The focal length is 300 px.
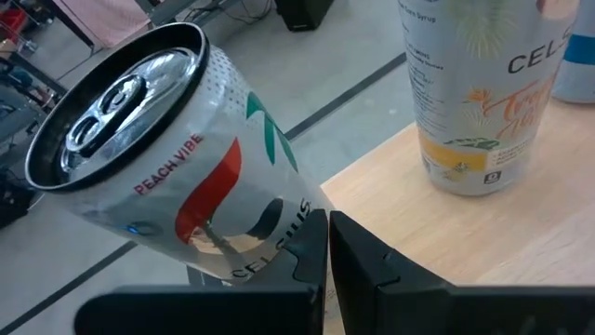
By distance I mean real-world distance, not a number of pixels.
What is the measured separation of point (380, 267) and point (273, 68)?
218.1 centimetres

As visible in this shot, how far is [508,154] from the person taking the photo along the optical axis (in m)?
0.139

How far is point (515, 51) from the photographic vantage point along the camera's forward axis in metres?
0.095

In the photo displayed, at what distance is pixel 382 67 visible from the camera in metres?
1.673

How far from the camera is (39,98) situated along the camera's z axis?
2.783 meters

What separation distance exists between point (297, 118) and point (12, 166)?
109.99 inches

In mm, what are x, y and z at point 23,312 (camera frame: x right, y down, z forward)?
(-1686, 864, 1825)

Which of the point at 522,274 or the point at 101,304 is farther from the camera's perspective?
the point at 522,274

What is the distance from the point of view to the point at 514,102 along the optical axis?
0.368 feet

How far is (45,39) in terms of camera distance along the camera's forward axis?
517.4 cm

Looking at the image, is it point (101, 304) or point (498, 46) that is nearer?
point (101, 304)

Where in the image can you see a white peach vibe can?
(159, 177)

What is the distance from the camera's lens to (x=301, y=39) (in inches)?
84.81

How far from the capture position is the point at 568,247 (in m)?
0.146

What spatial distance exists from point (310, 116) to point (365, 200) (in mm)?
1531

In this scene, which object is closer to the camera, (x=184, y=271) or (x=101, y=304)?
(x=101, y=304)

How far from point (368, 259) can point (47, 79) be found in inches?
139.62

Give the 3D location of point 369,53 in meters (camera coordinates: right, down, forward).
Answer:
(0.411, -0.691, 1.779)
